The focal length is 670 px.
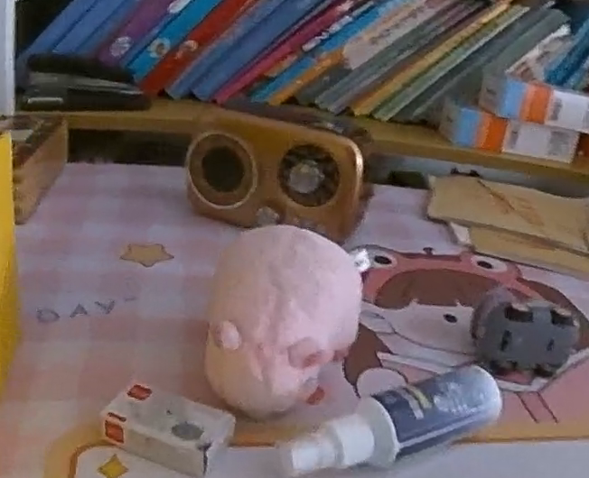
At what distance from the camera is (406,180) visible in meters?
0.691

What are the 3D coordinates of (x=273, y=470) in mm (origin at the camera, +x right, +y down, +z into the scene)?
(-10, 102, 285)

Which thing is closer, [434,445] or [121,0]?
[434,445]

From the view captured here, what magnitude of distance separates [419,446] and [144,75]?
505 mm

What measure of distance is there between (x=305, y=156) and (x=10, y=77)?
30.9cm

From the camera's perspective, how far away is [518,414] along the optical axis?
344 mm

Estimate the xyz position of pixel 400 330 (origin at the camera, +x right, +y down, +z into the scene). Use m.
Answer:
(0.065, 0.056, 0.407)

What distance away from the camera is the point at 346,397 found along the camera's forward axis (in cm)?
34.0

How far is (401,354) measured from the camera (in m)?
0.384

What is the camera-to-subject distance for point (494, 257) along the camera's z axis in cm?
52.9

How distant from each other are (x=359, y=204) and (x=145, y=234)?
15.5 centimetres

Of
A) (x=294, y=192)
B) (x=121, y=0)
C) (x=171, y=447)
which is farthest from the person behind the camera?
(x=121, y=0)

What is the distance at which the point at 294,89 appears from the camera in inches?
27.39

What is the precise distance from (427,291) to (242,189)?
0.499 ft

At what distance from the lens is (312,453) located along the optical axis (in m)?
0.269

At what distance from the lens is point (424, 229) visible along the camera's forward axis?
0.557m

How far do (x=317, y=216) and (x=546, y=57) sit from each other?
1.273 feet

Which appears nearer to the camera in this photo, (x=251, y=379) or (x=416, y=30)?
(x=251, y=379)

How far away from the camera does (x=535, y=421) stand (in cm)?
34.0

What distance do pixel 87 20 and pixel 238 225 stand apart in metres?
0.304

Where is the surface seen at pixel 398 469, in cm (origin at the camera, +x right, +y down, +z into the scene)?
(4.8, 10.6, 29.6)

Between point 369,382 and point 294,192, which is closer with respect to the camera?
point 369,382

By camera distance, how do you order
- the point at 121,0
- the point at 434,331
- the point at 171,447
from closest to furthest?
1. the point at 171,447
2. the point at 434,331
3. the point at 121,0
